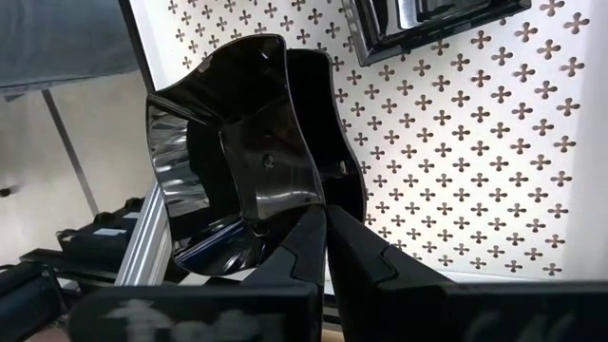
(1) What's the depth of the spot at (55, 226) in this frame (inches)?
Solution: Looks like 82.9 in.
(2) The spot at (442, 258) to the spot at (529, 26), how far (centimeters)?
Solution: 11.8 cm or so.
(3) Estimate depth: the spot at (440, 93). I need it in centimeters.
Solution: Looks like 14.4 cm.
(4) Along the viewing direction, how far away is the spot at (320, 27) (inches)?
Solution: It's about 6.1 in away.
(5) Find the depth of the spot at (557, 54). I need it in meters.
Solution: Approximately 0.123 m.
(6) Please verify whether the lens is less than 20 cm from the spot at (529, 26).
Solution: yes
